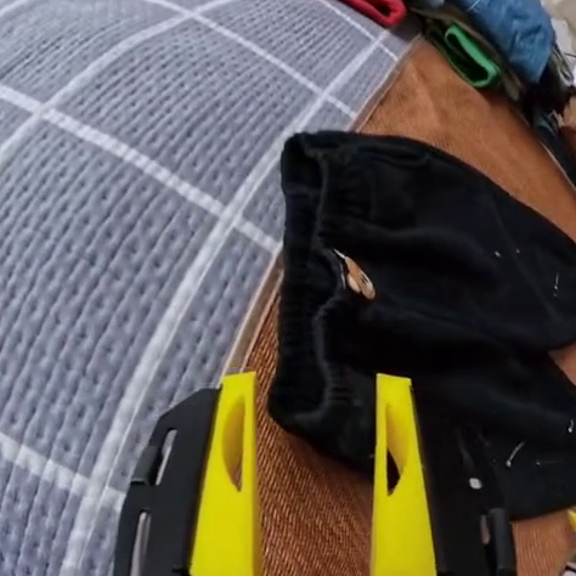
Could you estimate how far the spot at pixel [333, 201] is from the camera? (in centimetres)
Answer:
The camera is 30.4cm from the spot at pixel [333, 201].
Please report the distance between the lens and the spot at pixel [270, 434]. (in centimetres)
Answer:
The camera is 23.6cm from the spot at pixel [270, 434].
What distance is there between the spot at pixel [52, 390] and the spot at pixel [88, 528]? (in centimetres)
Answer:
Straight line: 9.2cm.
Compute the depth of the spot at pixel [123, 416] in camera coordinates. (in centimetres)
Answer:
19.9cm, roughly.
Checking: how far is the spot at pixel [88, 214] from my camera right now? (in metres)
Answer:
Looks like 0.232m.
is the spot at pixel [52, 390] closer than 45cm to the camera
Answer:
Yes.
